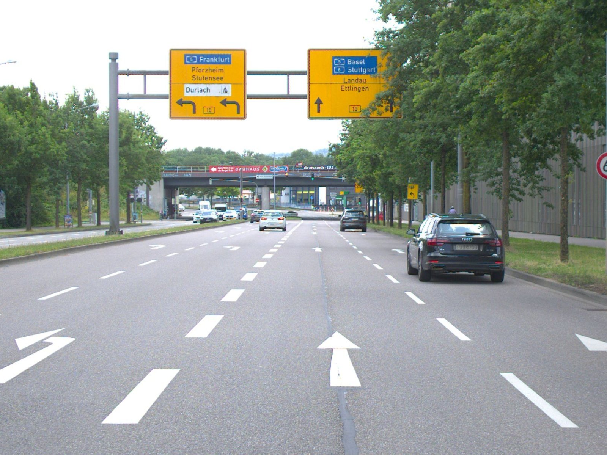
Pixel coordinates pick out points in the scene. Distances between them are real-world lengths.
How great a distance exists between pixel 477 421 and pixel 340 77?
4598cm

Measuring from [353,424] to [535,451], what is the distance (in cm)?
138

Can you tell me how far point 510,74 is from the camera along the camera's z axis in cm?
3279

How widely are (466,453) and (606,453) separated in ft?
3.03

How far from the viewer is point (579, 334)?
1589 centimetres

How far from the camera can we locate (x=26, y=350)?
13.4 meters

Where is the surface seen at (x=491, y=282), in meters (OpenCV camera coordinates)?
(3.98, 1.16, 27.47)

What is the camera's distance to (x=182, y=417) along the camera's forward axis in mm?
9214

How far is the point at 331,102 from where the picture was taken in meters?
54.4

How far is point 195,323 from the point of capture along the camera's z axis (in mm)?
16671

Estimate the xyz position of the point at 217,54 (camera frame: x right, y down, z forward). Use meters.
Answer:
(-3.62, -7.23, 54.63)

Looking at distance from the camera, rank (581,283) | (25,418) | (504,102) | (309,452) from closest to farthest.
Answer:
(309,452)
(25,418)
(581,283)
(504,102)

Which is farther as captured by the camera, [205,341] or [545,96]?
[545,96]

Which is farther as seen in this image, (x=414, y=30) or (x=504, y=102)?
(x=414, y=30)

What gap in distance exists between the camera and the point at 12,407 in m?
9.53

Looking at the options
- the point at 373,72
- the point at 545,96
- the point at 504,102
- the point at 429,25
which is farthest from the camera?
the point at 373,72

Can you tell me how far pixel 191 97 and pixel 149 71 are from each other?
2106 mm

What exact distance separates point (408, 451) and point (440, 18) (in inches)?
1741

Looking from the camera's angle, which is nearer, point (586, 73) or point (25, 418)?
point (25, 418)

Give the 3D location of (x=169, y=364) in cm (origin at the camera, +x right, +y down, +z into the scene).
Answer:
(-126, 128, 1227)

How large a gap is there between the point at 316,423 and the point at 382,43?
138 feet

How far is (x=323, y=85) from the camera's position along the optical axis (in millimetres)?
54578

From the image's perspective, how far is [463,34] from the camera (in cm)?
4875
